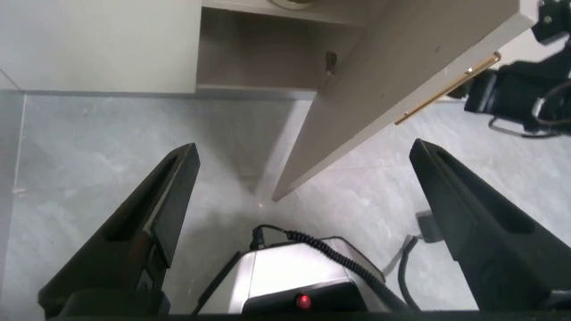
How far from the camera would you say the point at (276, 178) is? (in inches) The range from the camera to the point at (276, 178) is 36.8 in.
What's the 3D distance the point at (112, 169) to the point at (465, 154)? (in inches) From the point at (112, 169) to the point at (465, 154) it is 53.1 in.
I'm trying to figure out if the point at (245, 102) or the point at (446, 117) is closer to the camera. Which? Depth-wise, of the point at (245, 102) and the point at (446, 117), the nearer is the point at (245, 102).
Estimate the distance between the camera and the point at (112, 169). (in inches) From the viewpoint of this photo, the point at (112, 169) is 30.9 in away.
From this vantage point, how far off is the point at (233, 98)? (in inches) The point at (233, 98) lies at roughly 38.0 in from the camera.
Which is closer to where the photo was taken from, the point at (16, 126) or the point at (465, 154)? Between the point at (16, 126) and the point at (465, 154), the lens is nearest to the point at (16, 126).
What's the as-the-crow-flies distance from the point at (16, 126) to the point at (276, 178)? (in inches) Taking depth into account, the point at (16, 126) and the point at (276, 178) are 27.9 in apart.
